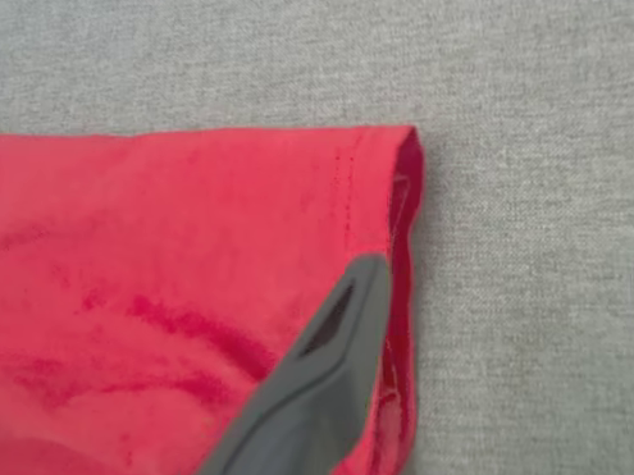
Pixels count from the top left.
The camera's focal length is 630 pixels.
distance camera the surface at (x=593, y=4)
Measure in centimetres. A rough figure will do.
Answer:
15 cm
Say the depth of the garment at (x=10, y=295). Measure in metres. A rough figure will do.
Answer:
0.22 m
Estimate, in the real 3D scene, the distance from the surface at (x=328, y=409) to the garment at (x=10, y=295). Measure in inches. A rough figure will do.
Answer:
6 in
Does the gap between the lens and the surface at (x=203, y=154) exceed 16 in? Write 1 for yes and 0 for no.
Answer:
0
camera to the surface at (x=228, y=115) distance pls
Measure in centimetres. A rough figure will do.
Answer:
20 cm
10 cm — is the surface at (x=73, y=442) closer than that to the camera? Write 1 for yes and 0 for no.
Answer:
0
